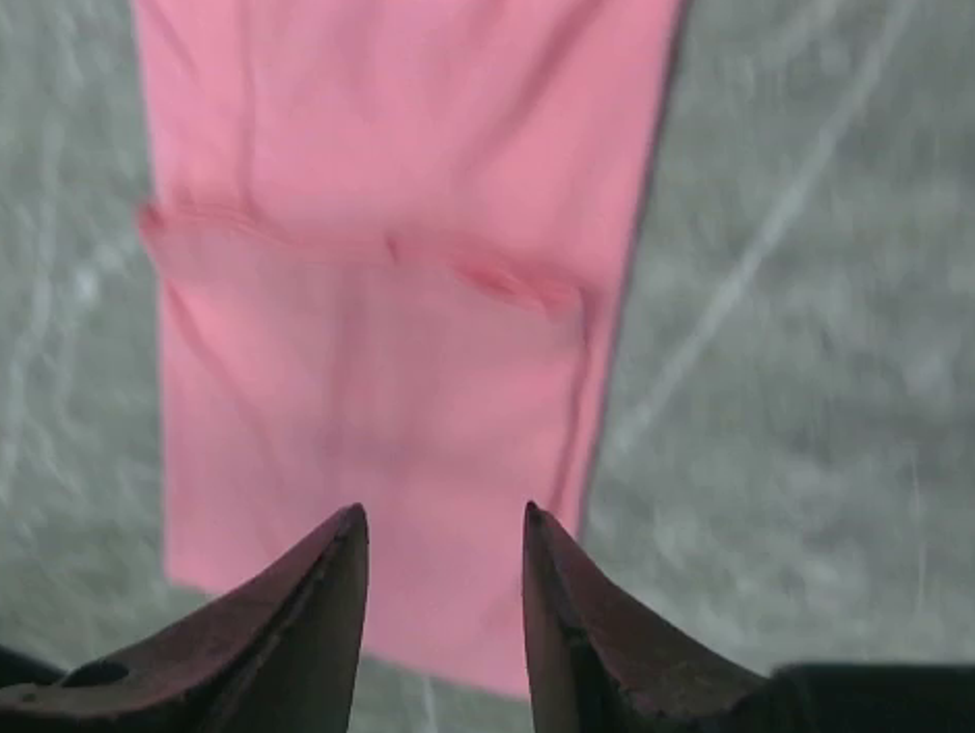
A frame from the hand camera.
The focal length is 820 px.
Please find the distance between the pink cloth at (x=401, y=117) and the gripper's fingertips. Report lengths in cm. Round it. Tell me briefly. The pink cloth at (x=401, y=117) is 21 cm away.
